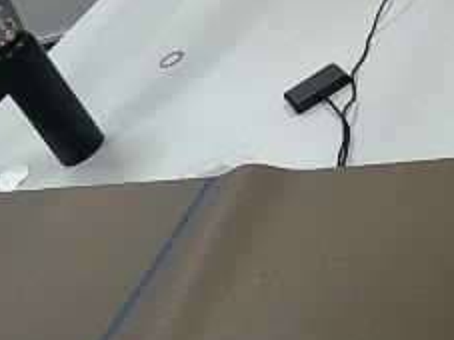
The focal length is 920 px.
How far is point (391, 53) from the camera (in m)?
1.074
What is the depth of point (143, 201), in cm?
86.4
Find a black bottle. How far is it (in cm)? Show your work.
Pixel: (25, 71)
Edge pixels: (15, 100), (57, 70)
Size in the image = sqrt((57 - 15)^2 + (100 - 70)^2) = 52 px
Actual size: about 6.7 cm
Distance from the camera = focal length * actual size / size in the image = 920 * 6.7 / 52 = 118.5 cm
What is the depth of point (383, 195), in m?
0.691
